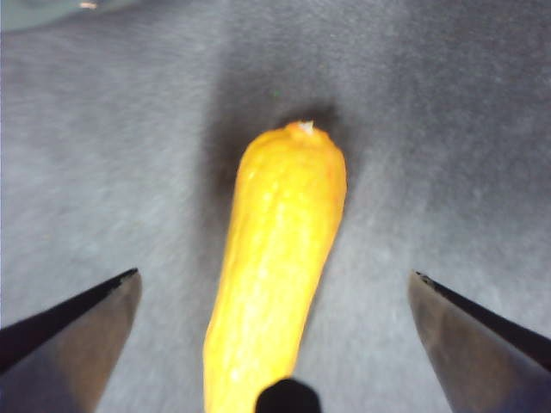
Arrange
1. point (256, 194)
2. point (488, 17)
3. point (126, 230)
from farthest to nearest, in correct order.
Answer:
1. point (126, 230)
2. point (488, 17)
3. point (256, 194)

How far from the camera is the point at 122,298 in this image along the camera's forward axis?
11.1 centimetres

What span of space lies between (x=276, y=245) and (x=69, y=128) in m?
0.111

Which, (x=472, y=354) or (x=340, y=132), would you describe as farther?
(x=340, y=132)

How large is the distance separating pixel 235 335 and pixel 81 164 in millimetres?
104

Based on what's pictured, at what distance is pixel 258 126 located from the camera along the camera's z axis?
16.6 centimetres

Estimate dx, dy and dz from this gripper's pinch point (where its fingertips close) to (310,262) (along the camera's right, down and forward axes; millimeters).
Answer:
(10, -6, 1)

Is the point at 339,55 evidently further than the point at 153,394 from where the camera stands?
No

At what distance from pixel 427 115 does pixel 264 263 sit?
0.304ft

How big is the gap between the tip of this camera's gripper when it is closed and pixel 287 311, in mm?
12

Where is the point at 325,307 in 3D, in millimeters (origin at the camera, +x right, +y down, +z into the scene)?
(20, 47, 179)

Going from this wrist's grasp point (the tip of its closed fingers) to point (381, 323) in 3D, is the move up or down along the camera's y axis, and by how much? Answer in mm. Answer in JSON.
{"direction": "down", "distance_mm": 29}

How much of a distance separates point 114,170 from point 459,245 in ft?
0.511

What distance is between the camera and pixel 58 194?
177 mm

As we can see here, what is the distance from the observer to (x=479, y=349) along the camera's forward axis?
0.097 metres

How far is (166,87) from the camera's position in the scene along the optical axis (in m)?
0.166

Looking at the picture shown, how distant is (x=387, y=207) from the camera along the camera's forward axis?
169mm

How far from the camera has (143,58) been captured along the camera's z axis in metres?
0.165

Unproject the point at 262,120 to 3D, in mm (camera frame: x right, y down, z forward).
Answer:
(-9, -37, 166)

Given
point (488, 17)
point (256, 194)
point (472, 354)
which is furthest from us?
point (488, 17)

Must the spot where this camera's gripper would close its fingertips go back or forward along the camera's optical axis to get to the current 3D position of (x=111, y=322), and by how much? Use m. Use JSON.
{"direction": "back", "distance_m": 0.028}

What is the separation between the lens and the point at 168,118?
0.552 ft

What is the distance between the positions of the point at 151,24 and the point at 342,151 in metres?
0.095

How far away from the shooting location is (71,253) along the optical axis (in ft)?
0.595

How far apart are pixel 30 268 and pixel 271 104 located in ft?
0.449

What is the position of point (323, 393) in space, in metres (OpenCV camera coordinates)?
(0.020, 0.090, 0.187)
